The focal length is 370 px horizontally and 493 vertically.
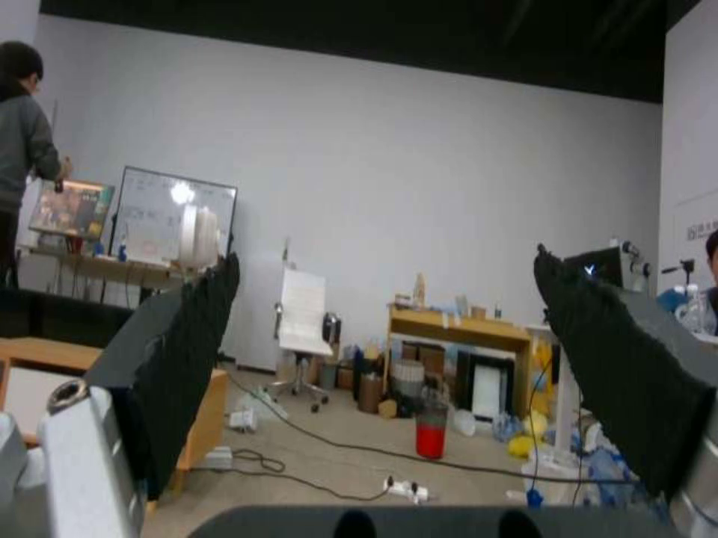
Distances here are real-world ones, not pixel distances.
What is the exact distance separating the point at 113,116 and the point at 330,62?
285.0cm

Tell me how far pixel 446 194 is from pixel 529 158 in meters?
1.136

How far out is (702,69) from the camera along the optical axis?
321.6 cm

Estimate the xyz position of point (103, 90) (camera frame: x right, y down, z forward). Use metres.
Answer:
(-3.316, -1.765, 4.667)

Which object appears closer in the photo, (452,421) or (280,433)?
(280,433)

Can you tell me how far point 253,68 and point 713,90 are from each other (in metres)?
4.770

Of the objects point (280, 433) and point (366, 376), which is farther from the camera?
point (366, 376)

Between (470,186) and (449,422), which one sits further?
(470,186)

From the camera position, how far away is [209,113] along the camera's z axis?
182.67 inches

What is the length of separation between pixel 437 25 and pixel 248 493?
4722mm

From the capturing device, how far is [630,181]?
457.5cm

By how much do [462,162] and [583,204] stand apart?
5.161ft

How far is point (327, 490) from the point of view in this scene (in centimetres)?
175.5

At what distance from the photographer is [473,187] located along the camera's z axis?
14.961ft

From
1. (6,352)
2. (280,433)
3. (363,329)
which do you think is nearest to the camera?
(6,352)

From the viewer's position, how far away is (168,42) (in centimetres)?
473.7

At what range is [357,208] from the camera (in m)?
4.526

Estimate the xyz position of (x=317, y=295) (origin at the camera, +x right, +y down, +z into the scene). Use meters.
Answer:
(-0.404, 0.178, 3.508)

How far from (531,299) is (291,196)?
310.9 centimetres

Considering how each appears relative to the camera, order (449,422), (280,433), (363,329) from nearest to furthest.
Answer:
1. (280,433)
2. (449,422)
3. (363,329)

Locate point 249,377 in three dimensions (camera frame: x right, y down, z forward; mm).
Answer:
(-1142, 833, 3765)

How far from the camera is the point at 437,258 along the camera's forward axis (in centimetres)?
446.8

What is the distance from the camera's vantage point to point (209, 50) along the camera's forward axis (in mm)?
4728
